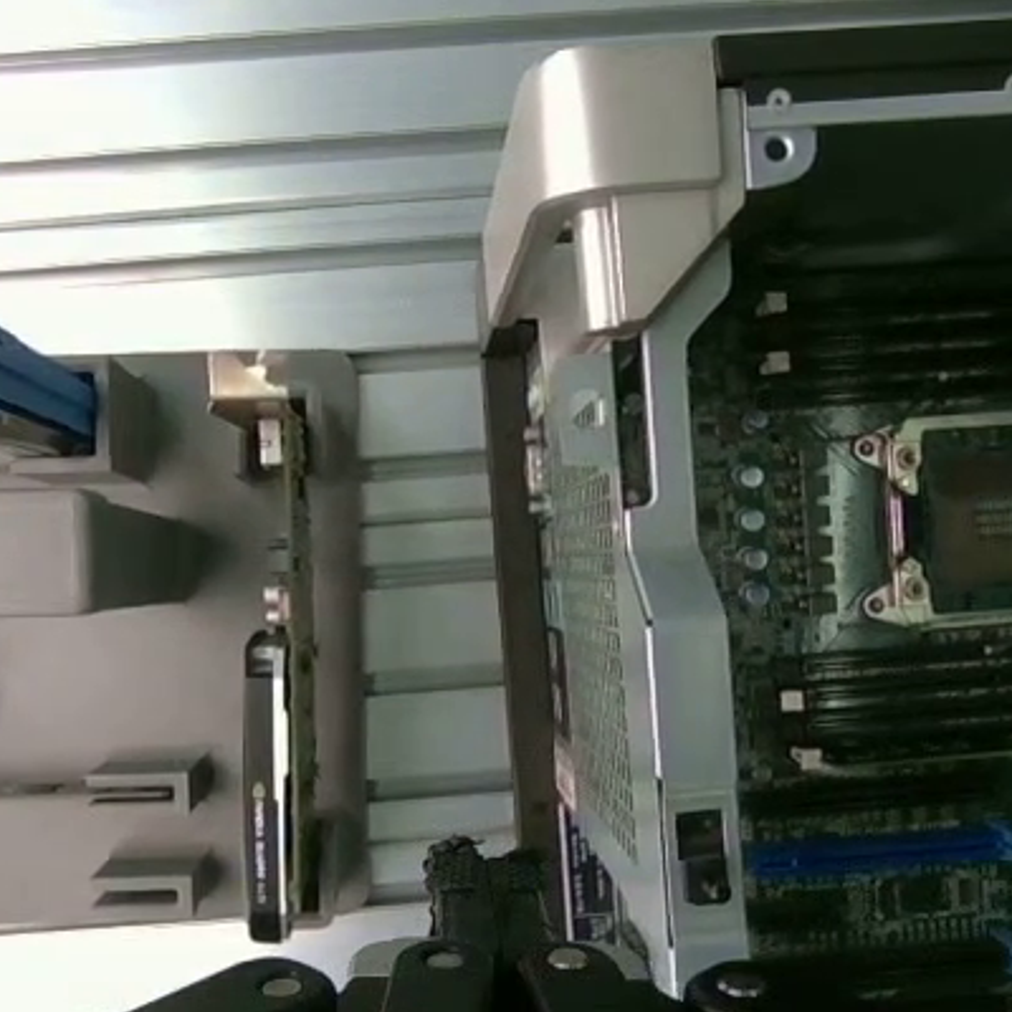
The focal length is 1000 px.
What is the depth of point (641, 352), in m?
0.219
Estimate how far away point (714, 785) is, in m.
0.205
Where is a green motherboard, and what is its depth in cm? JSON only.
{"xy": [970, 469], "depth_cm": 35.3}
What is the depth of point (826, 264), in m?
0.342
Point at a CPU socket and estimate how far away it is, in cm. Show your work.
Pixel: (1003, 512)
Edge pixels: (985, 412), (999, 619)
Span in the image = √((999 − 985)² + (619 − 412)²) = 207 px
Real span ≈ 7.4 cm
Depth = focal length × real span / span in the image = 1000 × 7.4 / 207 = 35.7 cm
